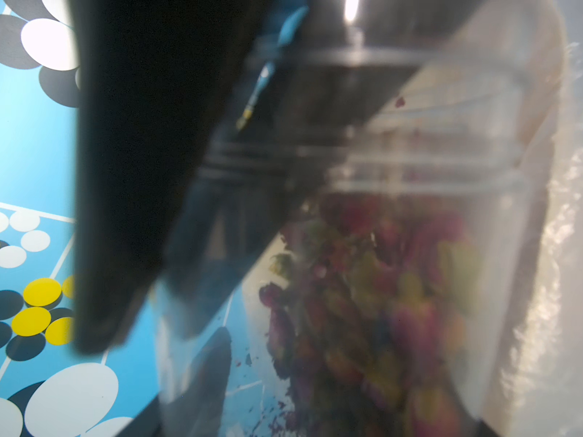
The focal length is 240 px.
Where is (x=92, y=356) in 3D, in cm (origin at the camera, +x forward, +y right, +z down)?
(38.7, -29.4, 19.0)

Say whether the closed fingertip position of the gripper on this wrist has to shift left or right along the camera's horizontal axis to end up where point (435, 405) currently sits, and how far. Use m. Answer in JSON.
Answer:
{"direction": "right", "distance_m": 0.031}

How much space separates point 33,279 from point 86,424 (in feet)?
0.72

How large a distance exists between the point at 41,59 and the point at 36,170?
0.422 feet

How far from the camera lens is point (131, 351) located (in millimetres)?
411

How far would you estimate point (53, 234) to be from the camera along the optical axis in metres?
0.34

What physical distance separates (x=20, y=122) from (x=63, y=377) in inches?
12.83

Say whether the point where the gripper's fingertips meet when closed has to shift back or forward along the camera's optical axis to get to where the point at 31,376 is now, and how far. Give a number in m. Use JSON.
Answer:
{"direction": "forward", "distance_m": 0.258}

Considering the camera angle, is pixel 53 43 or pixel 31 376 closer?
pixel 53 43

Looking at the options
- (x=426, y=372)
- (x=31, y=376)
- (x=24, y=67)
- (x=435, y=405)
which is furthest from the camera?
(x=31, y=376)

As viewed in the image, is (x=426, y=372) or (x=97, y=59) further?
(x=426, y=372)

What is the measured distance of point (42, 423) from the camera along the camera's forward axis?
1.204ft

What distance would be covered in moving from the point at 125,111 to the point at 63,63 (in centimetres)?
44.0

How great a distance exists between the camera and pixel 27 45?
0.995 feet

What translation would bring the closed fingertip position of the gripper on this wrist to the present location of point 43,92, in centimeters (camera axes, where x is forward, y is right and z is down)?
(21.8, -31.7, -19.5)

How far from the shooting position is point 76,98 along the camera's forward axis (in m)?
0.33

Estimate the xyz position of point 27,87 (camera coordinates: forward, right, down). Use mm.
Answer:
(308, -324, -151)

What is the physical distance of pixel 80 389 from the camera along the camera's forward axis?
384mm

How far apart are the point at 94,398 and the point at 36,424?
0.06 meters

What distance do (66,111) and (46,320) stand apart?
0.865 ft

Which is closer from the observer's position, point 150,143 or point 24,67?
point 150,143

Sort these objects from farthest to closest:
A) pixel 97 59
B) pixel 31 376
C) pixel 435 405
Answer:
pixel 31 376 → pixel 435 405 → pixel 97 59

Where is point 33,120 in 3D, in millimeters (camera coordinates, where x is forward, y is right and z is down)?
(315, -321, -115)

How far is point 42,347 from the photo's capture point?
1.170 feet

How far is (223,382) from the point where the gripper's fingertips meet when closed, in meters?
0.16

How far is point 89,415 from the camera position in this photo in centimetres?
39.3

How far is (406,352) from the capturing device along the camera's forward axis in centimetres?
23.9
